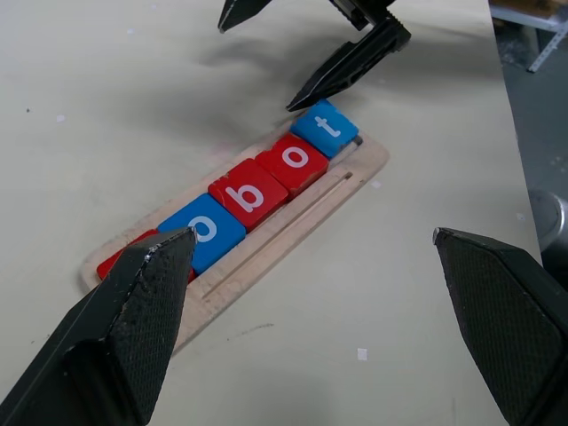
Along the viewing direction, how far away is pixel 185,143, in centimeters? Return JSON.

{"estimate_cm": 20.1}

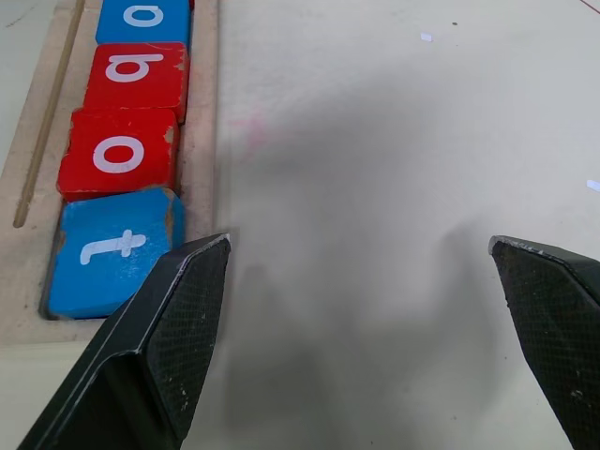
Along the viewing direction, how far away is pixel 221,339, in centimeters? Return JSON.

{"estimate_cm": 10.0}

